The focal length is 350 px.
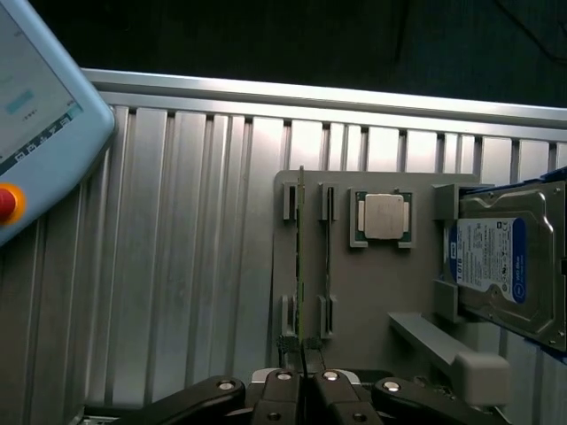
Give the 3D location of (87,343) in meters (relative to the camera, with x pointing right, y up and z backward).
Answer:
(-0.196, -0.127, -0.347)

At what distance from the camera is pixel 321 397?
9.9 centimetres

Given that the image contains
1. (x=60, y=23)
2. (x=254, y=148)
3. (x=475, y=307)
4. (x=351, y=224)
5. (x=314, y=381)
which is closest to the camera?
(x=314, y=381)

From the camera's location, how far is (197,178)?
35.4 centimetres

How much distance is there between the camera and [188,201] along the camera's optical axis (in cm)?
35.3

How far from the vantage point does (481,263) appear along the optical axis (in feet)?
0.905

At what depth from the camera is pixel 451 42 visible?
124.9 cm

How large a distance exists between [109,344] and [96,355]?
0.017m

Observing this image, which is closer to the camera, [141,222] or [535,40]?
[141,222]

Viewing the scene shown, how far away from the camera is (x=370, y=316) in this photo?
1.127 ft

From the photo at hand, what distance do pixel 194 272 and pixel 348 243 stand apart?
0.513ft

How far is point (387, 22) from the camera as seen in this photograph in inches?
48.92

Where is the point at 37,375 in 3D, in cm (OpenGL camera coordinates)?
(-24.4, -15.9, -34.3)

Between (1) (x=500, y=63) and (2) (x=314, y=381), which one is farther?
(1) (x=500, y=63)

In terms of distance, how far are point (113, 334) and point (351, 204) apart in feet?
0.881

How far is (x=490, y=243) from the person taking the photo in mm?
265

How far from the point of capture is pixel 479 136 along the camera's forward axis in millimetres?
361

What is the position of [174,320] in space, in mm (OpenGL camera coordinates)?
(-109, -104, -349)

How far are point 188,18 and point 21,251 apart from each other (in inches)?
44.78

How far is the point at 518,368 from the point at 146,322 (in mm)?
385

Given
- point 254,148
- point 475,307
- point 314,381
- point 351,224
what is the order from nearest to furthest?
point 314,381
point 475,307
point 351,224
point 254,148

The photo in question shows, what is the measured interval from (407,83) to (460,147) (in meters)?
0.993

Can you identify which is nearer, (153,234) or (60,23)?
(153,234)
